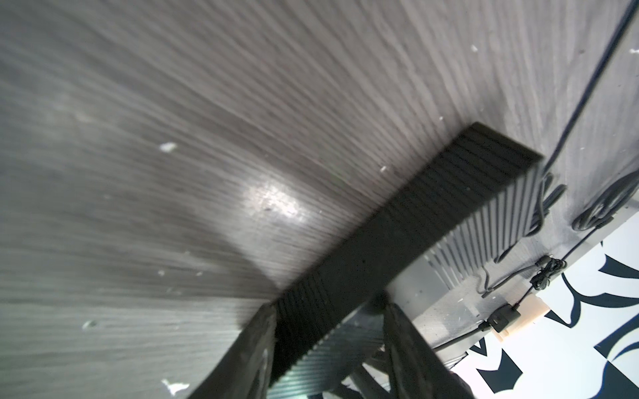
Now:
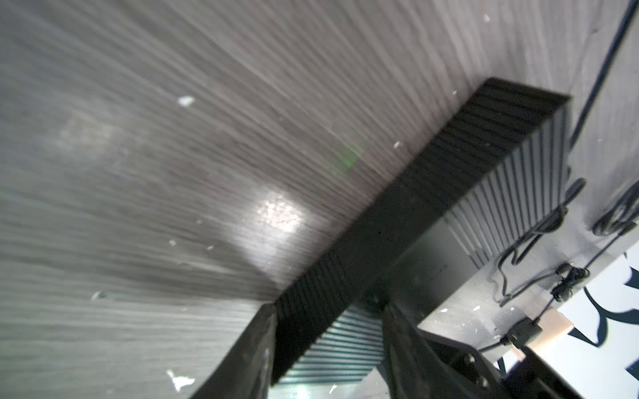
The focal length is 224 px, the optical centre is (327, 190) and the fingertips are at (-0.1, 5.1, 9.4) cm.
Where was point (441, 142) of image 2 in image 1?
[426, 178]
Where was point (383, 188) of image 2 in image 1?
[371, 210]
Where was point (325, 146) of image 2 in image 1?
[311, 176]
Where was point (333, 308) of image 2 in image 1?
[328, 321]
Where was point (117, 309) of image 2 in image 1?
[109, 334]
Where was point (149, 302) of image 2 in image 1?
[141, 325]
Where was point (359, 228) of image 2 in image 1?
[345, 253]
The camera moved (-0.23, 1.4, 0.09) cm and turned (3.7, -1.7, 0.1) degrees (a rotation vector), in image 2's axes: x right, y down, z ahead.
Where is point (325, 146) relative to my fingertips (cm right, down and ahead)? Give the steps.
Same point in image 1: (311, 176)
Lens distortion: small
Without the rotation = (311, 176) rotated by (-3.7, 1.7, -0.1) degrees = (318, 191)
Shift in y = 191 - 146 = 45 px
Pixels from centre = 191 - 190 = 1 px
Depth = (focal length × move down - pixels from centre × move ahead) / shift = (224 × 1.4 - 1 × 0.09) / 45 = (313.6 - 0.09) / 45 = 313.51 / 45 = 7.0 cm
Right of the camera = (x - centre x) × depth / focal length = (325 - 327) × 7.0 / 224 = -0.1 cm
Down from the camera = (y - centre y) × depth / focal length = (146 - 190) × 7.0 / 224 = -1.4 cm
Offset = (right, down, depth) - fingertips = (-0.1, -1.4, 7.0) - (-0.1, 5.1, 9.4) = (0.0, -6.5, -2.4) cm
If I closed now, would that point be between the fingertips? no
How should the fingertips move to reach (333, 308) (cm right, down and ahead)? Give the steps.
Same point in image 1: (328, 321)
Lens distortion: small
Without the rotation = (328, 321) rotated by (-3.7, 1.7, -0.1) degrees = (335, 341)
Shift in y = 341 - 308 = 33 px
Pixels from centre = 341 - 190 = 151 px
Depth = (focal length × move down - pixels from centre × move ahead) / shift = (224 × 1.4 - 151 × 0.09) / 33 = (313.6 - 13.59) / 33 = 300.01 / 33 = 9.1 cm
Right of the camera ≈ 0.3 cm
Down from the camera ≈ 4.5 cm
Offset = (right, down, depth) - fingertips = (0.3, 4.5, 9.1) - (-0.1, 5.1, 9.4) = (0.4, -0.6, -0.3) cm
If I closed now, would that point be between the fingertips? yes
